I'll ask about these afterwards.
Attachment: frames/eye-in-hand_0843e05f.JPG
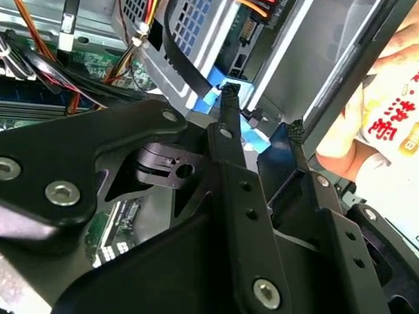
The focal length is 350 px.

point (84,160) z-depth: 7.9 cm
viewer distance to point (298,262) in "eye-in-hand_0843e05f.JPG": 8.4 cm
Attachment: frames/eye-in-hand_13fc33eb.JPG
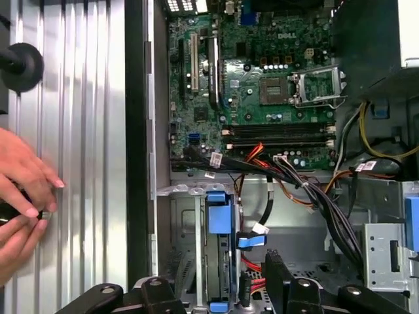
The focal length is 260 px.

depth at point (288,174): 32.6 cm
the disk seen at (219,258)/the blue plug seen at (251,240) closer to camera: the blue plug
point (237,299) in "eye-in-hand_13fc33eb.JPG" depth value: 25.7 cm
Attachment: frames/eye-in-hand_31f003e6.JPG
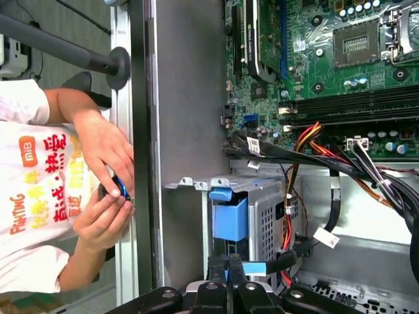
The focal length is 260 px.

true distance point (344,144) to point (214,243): 16.6 cm
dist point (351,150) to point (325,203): 8.7 cm
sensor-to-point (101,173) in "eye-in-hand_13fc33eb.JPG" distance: 42.4 cm
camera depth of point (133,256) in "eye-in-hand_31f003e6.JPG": 51.2 cm
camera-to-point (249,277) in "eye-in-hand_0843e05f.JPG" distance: 6.5 cm
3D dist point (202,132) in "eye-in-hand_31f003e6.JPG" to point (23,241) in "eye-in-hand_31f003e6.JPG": 57.3 cm
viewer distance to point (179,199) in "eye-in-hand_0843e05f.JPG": 11.7 cm
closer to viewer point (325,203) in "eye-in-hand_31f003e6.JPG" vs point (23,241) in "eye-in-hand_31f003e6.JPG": point (325,203) in "eye-in-hand_31f003e6.JPG"
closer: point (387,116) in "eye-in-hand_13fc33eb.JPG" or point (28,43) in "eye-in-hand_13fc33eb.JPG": point (387,116) in "eye-in-hand_13fc33eb.JPG"
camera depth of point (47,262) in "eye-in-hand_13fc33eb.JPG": 42.8 cm
